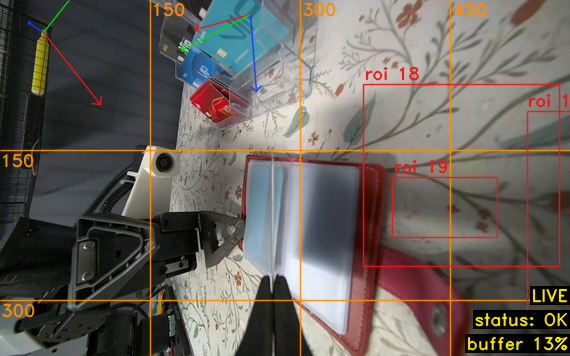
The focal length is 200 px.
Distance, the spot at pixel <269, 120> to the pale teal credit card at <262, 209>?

approximately 89 mm

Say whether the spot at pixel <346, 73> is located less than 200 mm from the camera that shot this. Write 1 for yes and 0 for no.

1

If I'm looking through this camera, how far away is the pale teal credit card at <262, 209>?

approximately 191 mm

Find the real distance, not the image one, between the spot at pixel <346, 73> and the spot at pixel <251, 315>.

approximately 146 mm

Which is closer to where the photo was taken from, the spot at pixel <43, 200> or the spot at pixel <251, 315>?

the spot at pixel <251, 315>

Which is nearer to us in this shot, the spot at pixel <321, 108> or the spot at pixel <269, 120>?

the spot at pixel <321, 108>

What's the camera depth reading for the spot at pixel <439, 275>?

approximately 90 mm

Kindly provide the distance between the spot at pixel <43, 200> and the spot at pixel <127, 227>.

approximately 598 mm

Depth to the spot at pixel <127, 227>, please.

approximately 150 mm

